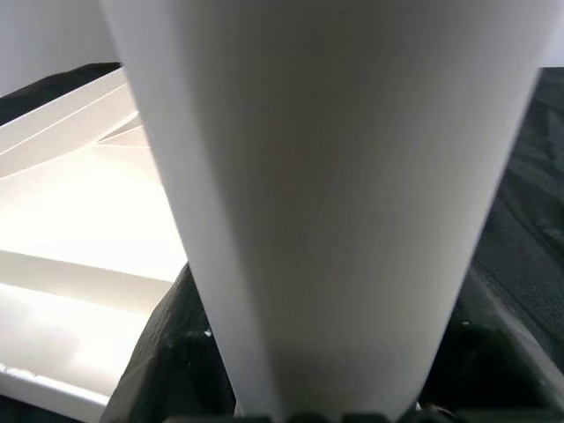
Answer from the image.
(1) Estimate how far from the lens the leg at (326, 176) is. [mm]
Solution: around 48 millimeters
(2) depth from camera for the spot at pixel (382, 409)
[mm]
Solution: around 60 millimeters
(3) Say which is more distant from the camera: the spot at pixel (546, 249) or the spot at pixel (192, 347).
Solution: the spot at pixel (546, 249)
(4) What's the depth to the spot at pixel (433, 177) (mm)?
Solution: around 50 millimeters
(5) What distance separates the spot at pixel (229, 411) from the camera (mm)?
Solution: around 67 millimeters
